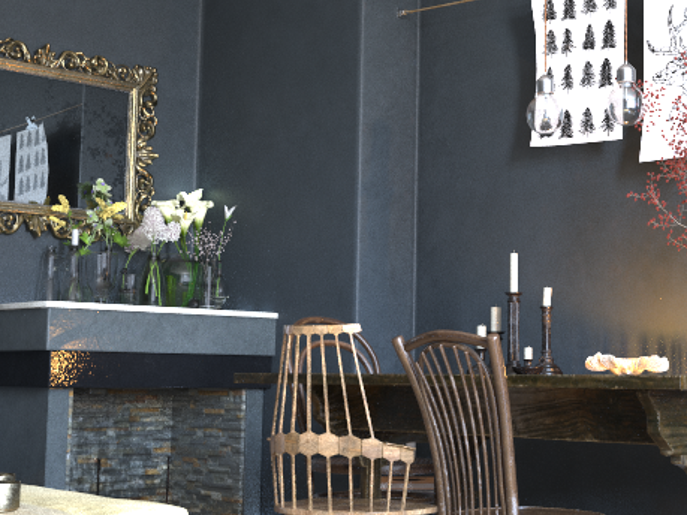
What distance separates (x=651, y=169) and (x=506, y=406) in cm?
177

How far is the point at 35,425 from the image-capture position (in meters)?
4.87

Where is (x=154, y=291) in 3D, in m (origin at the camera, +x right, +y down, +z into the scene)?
(-0.74, 0.13, 5.37)

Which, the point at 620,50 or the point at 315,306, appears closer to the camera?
the point at 620,50

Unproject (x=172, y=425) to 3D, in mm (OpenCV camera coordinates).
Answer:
(-712, 708, 5709)

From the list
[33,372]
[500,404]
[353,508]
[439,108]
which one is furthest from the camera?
[439,108]

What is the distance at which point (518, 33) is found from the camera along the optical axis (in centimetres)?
488

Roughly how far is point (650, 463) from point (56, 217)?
252 cm

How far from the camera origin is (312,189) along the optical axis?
5281 mm

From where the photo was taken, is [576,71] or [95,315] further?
[95,315]

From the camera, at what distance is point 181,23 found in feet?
19.4

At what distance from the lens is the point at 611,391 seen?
3176mm

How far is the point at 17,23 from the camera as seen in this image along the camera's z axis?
542 cm

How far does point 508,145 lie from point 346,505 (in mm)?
1805

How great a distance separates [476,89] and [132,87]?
1.55m

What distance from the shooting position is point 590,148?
4.58m

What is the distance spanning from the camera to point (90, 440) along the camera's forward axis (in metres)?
5.48

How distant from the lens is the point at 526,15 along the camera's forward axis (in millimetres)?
4860

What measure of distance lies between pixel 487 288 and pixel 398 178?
1.96 ft

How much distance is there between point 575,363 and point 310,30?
1.78 metres

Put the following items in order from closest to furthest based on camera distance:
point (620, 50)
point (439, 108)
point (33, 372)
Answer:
point (620, 50), point (33, 372), point (439, 108)

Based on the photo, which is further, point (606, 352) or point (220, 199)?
point (220, 199)

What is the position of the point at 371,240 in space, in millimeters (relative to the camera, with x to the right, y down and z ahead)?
(111, -66, 5092)
